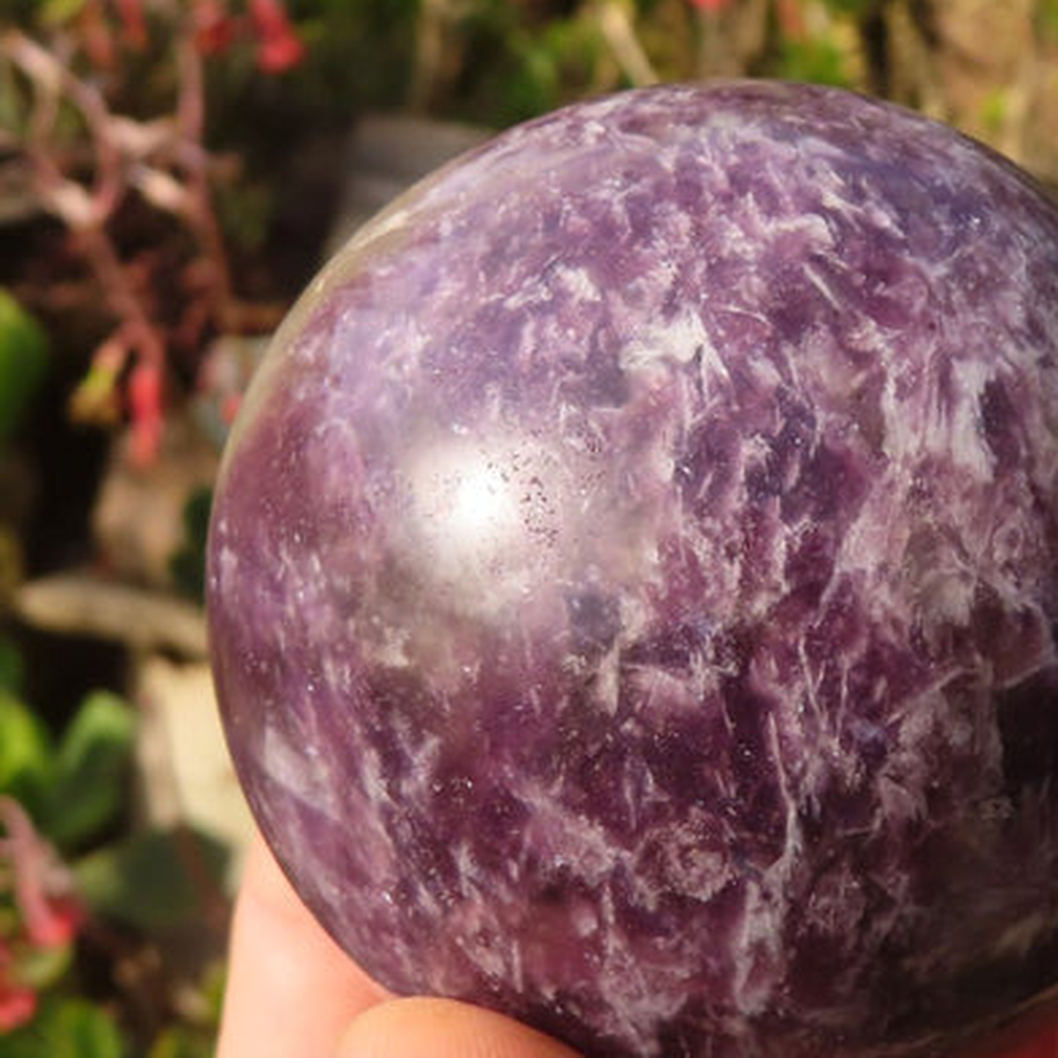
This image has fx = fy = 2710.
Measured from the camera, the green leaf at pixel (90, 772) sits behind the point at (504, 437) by 0.14 metres.
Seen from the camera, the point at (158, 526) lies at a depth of 0.49 metres.
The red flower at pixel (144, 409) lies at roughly 0.45 metres from the camera.
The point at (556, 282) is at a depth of 0.29 metres.
